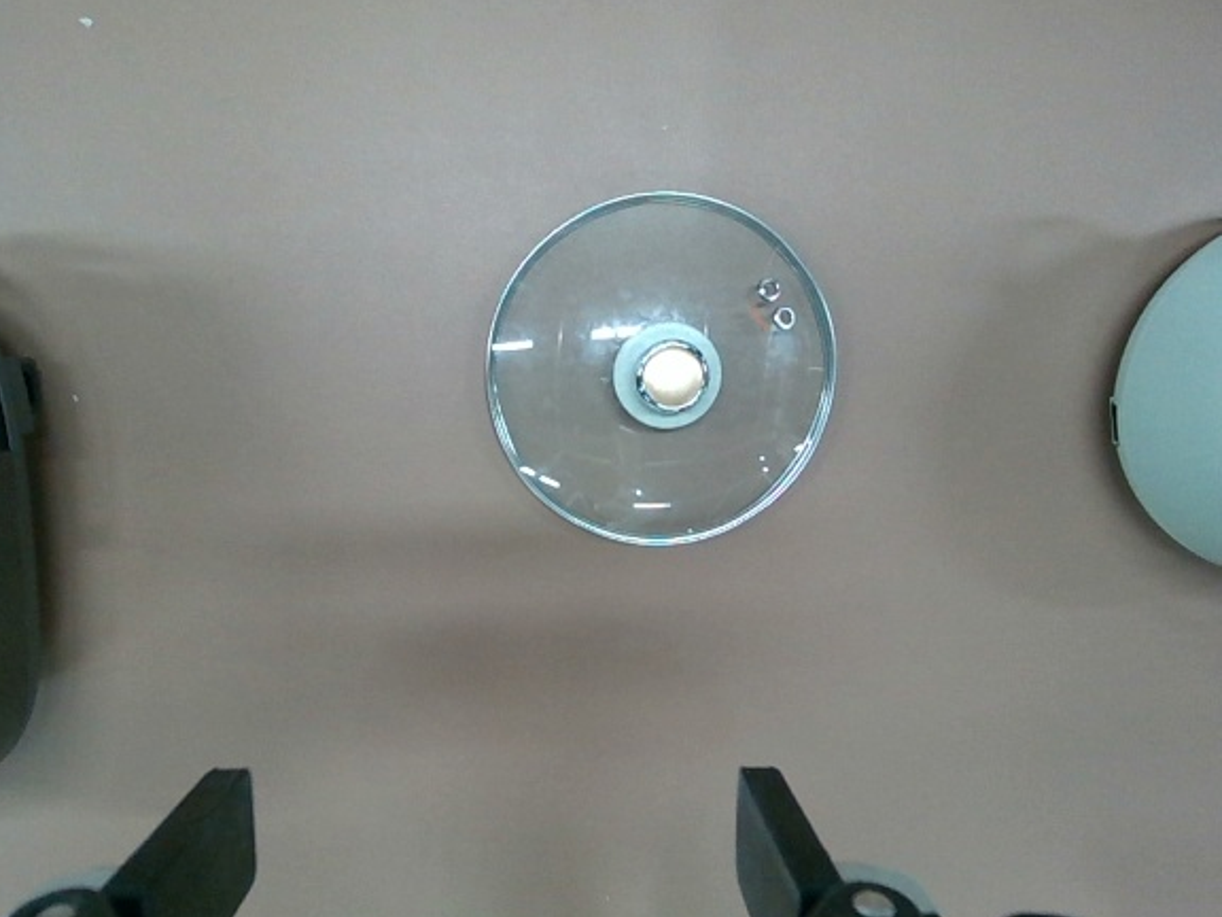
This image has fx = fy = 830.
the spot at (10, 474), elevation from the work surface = 66 millimetres
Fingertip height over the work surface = 418 millimetres
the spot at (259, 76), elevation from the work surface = 0 millimetres
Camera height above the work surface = 570 millimetres
